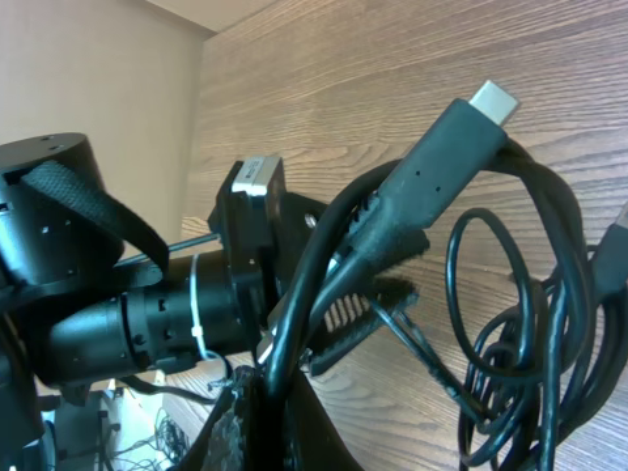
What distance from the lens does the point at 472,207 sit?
41.8 centimetres

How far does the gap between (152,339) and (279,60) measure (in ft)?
1.920

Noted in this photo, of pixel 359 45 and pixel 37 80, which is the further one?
pixel 37 80

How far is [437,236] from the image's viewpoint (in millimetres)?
445

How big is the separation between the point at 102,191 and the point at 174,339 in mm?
76

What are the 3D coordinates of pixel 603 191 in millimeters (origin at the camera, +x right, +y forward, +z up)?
(223, 343, 34)

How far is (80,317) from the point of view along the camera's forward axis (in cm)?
19.5

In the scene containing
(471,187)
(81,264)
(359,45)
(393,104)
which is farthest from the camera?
(359,45)

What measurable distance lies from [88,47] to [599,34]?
77.4cm

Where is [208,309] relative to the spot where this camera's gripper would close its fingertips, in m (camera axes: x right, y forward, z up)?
(-0.042, 0.104, -0.001)

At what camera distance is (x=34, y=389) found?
18.6 centimetres

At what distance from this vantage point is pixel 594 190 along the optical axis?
0.347 meters

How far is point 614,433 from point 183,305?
0.329m

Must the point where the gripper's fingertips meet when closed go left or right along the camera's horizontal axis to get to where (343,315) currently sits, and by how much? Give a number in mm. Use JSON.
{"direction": "right", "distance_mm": 23}

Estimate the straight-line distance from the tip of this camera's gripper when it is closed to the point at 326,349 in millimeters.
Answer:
141

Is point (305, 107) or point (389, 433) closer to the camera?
point (389, 433)

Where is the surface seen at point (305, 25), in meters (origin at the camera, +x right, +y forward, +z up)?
(-0.013, 0.637, 0.317)

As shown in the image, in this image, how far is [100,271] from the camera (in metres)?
0.188

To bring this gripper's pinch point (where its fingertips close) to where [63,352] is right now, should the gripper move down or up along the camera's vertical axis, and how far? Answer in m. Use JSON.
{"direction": "down", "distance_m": 0.021}

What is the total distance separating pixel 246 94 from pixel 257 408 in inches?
29.09

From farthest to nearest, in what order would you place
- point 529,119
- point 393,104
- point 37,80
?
point 37,80 > point 393,104 > point 529,119

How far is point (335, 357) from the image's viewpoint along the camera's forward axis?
0.784 ft

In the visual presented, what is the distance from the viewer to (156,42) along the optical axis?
0.827 m

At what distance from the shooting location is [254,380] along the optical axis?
0.083 m

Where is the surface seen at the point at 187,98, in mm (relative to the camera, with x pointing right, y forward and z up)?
(-271, 889, 293)

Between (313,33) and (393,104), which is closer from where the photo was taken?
(393,104)

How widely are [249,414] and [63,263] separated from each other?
5.64 inches
